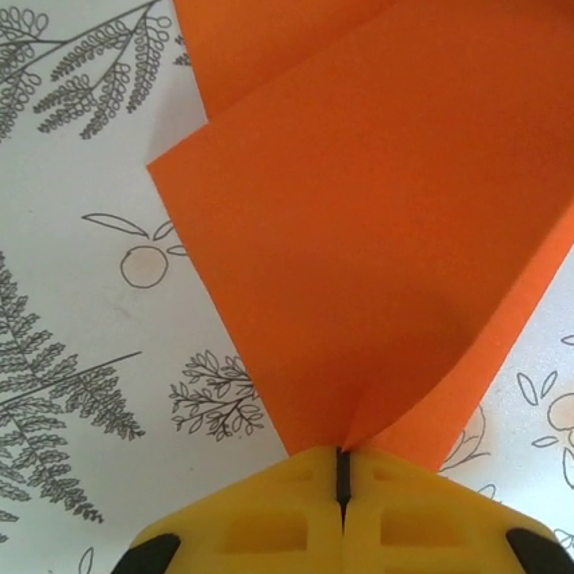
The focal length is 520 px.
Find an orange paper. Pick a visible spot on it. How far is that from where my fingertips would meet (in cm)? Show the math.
Where the fingertips would meet: pixel (343, 472), depth ~ 9.4 cm
Orange paper: pixel (380, 212), depth ~ 9.3 cm
Forward = object depth - fingertip depth = 9.3 - 9.4 = -0.1 cm
Right of the fingertips ~ 0.7 cm
Down from the fingertips ~ -4.7 cm
Straight-line distance = sqrt(forward**2 + right**2 + down**2) = sqrt((-0.1)**2 + 0.7**2 + (-4.7)**2) = 4.8 cm
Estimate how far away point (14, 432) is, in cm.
9.8
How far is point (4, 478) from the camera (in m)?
0.099
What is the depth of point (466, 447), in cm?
10.4
